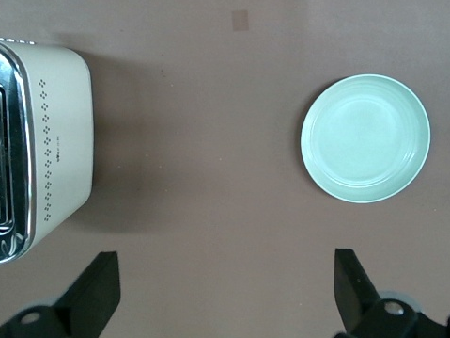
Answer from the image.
Does the TCP fall short of the pale green plate at (x=366, y=128) after 23 inches along its heading? -> no
What lateral offset do the fingertips have to make up to be aligned with the toaster at (x=20, y=97)? Roughly is fine. Don't use digits. -> nine inches left
to reach the pale green plate at (x=366, y=128) do the jaws go right? -> yes
